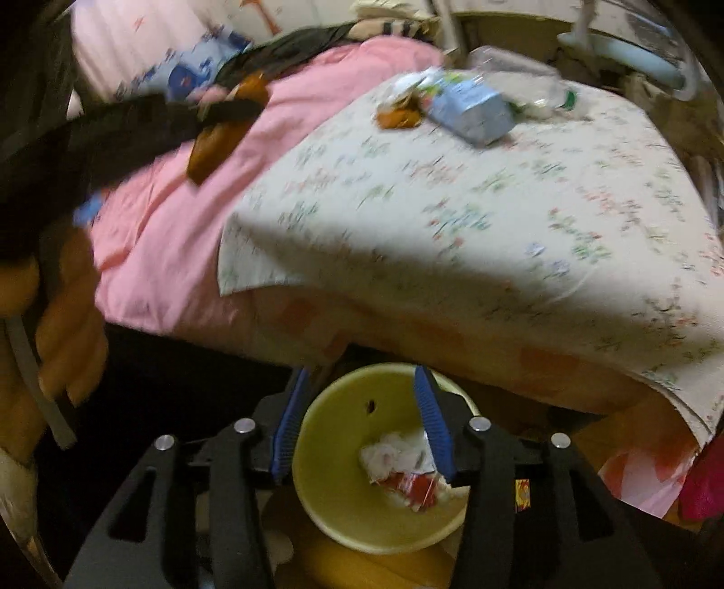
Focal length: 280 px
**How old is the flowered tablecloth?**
The photo doesn't show how old the tablecloth is, so I can't tell.

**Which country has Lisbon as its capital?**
Portugal

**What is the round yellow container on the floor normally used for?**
Holding rubbish

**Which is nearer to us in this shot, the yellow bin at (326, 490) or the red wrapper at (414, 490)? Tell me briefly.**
The yellow bin is nearer the lens.

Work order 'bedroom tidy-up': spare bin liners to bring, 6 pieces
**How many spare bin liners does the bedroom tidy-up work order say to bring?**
The work order says to bring 6 pieces.

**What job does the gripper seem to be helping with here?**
It seems to be clearing litter off a table and into a bin.

